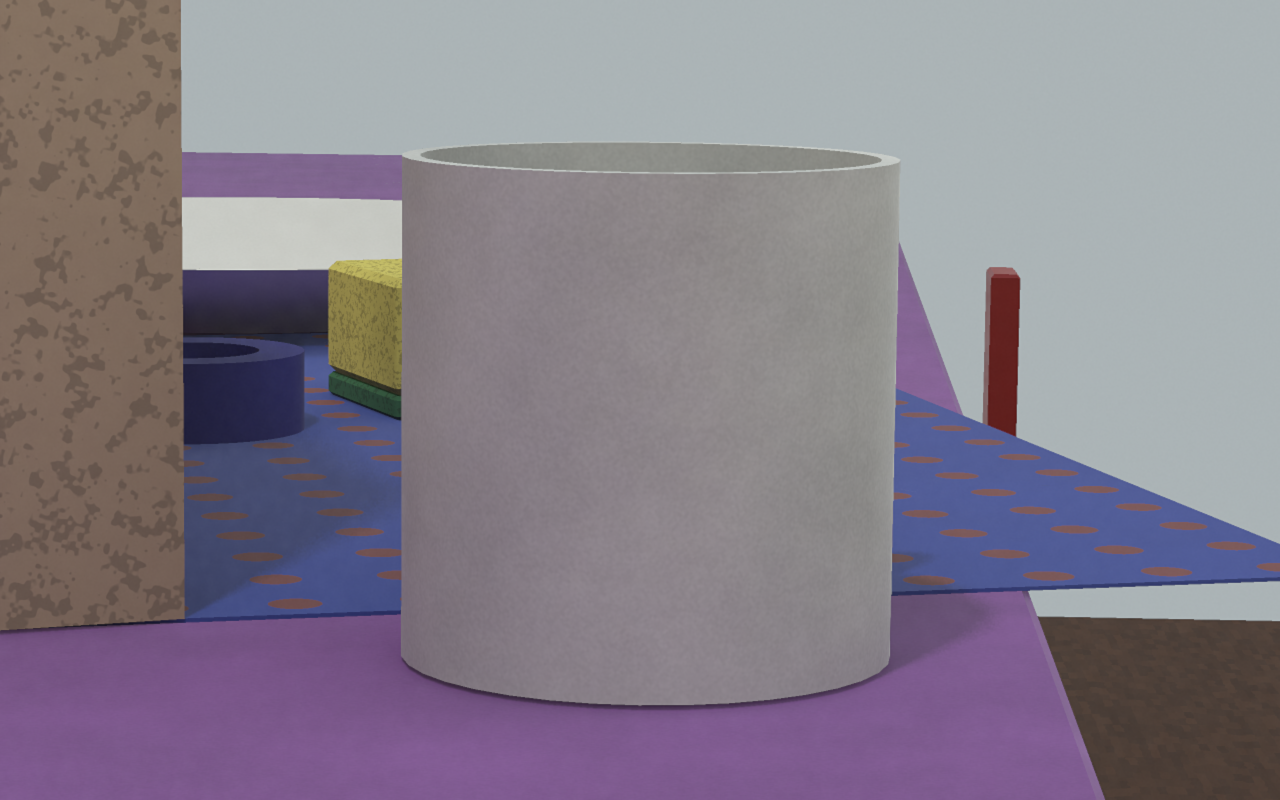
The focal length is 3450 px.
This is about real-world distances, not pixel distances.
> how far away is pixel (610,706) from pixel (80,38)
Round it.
15 cm
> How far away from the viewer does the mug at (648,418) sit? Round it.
54 cm
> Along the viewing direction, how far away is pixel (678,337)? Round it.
53 cm
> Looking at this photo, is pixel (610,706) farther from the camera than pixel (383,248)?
Nope
